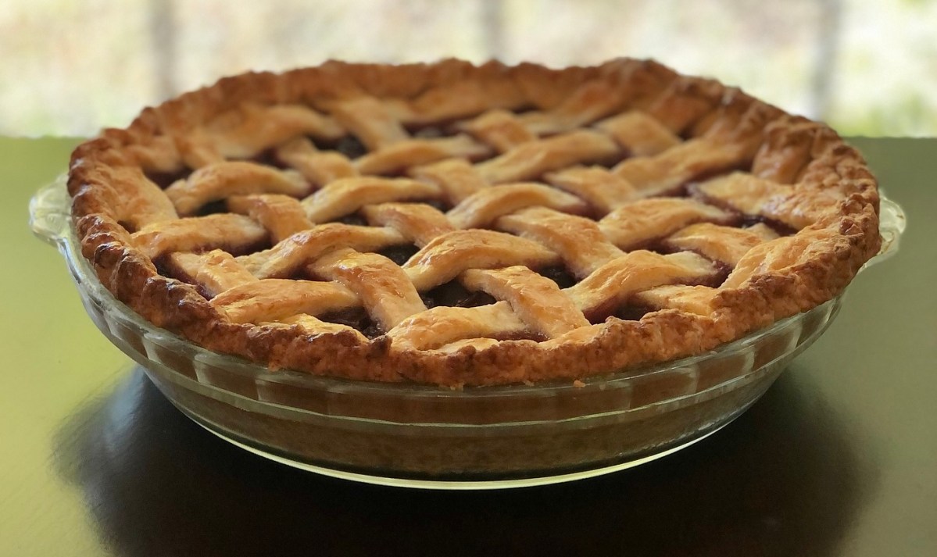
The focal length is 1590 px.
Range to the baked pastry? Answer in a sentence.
It's roughly 21.7 inches from the lens.

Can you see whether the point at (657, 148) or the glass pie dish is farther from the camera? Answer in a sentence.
The point at (657, 148) lies farther out.

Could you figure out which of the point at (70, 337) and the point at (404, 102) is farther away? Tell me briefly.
The point at (404, 102), I'd say.

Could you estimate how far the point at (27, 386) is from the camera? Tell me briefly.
Around 19.9 inches.

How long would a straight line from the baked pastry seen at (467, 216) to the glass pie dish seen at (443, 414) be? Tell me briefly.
approx 5.7 inches

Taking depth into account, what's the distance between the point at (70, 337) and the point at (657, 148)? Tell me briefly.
About 9.2 inches apart.

